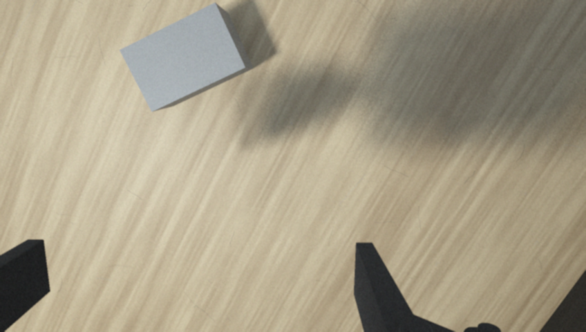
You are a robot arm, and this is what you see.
Of the point at x=88, y=306 and the block at x=186, y=57, the shallower in depth is the block at x=186, y=57.
The distance between the lens and the point at x=117, y=102 is 28.0 centimeters.
The depth of the point at x=171, y=165 is 28.9 centimeters.
The real-world distance between the block at x=186, y=57 and the point at x=334, y=304 is approximately 20.1 centimeters.
The camera depth at the point at x=314, y=330 is 31.4 centimeters.
distance from the point at x=222, y=318 to the point at x=117, y=102 is roughly 17.3 centimeters
The point at x=52, y=133 sits 28.6 centimeters from the camera.
Along the camera's viewing axis, the point at x=222, y=318 is 31.3 centimeters out.
